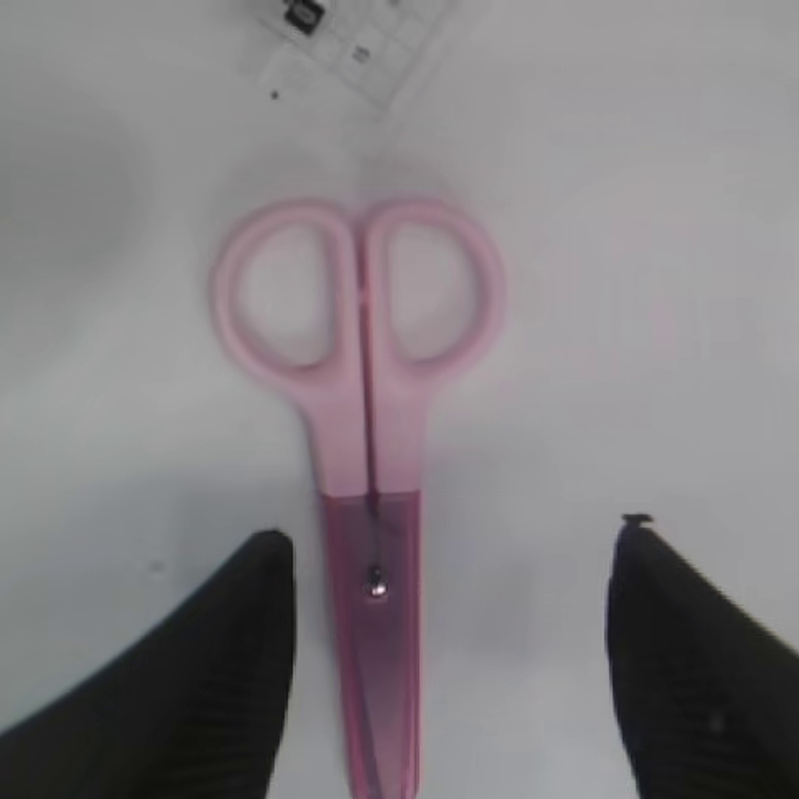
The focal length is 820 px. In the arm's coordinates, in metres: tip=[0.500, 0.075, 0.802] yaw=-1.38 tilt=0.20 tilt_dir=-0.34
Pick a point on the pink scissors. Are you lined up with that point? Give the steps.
Pink scissors: at (365, 395)
Where the gripper would land: (430, 500)
Offset right in the picture ≈ -0.012 m
Offset up in the picture ≈ 0.021 m
Picture right, in the arm's axes = (cos(yaw), sin(yaw)) = (cos(-1.38), sin(-1.38)) = (0.190, -0.982)
Picture up, in the arm's axes = (-sin(yaw), cos(yaw)) = (0.982, 0.190)
Move = offset right · picture right + offset up · picture up = -0.012 · (0.190, -0.982) + 0.021 · (0.982, 0.190) = (0.018, 0.016) m
Target = tip + move = (0.500, 0.075) + (0.018, 0.016) = (0.518, 0.091) m
Distance to move = √(0.018² + 0.016²) = 0.024 m
Lined up (within 0.02 m)? 0.024 ≥ 0.02, so no
